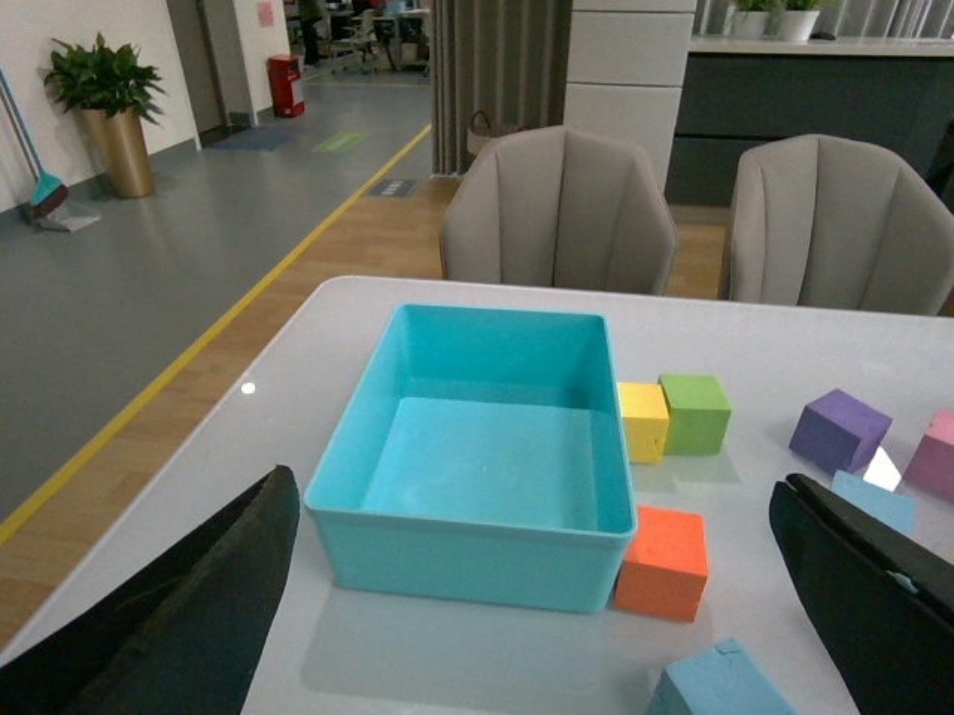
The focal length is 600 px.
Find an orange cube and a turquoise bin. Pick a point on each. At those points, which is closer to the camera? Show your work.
Orange cube: pixel (664, 572), depth ≈ 43.9 cm
Turquoise bin: pixel (471, 477), depth ≈ 60.1 cm
Compare the depths: 43.9 < 60.1
Closer: orange cube
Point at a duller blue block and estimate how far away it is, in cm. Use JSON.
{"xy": [892, 507], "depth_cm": 47.6}
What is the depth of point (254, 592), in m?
0.09
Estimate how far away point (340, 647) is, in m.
0.45
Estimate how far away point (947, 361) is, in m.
0.79
